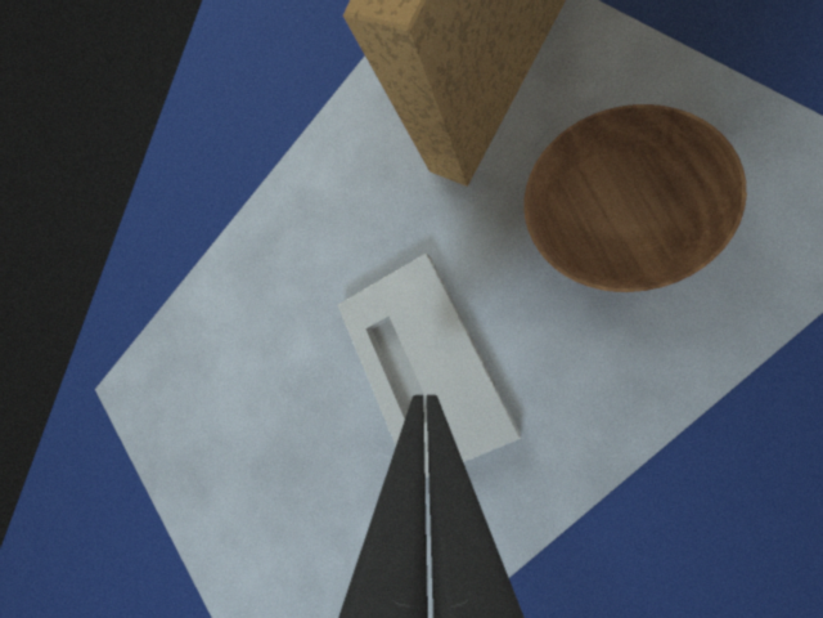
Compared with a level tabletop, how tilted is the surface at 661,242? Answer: 0 deg
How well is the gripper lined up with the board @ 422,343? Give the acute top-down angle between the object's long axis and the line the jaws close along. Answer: 65 deg
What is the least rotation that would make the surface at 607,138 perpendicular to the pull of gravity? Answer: 61 deg
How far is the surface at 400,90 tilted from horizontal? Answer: 90 deg
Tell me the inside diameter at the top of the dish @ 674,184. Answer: 7 cm
